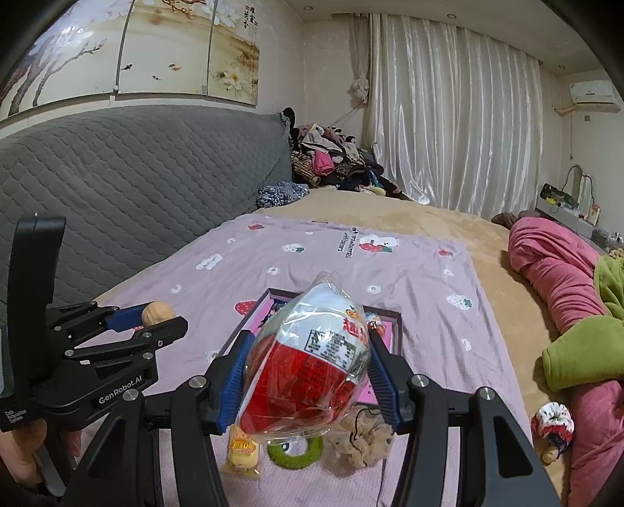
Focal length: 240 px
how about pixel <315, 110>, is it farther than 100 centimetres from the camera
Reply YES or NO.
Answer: YES
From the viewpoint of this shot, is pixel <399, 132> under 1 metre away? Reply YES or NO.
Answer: NO
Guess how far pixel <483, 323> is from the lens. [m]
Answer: ~0.459 metres
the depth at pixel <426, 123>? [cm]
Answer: ~186.8 centimetres
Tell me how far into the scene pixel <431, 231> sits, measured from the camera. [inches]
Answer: ~39.1 inches
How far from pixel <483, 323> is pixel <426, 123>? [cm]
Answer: ~228.6 centimetres
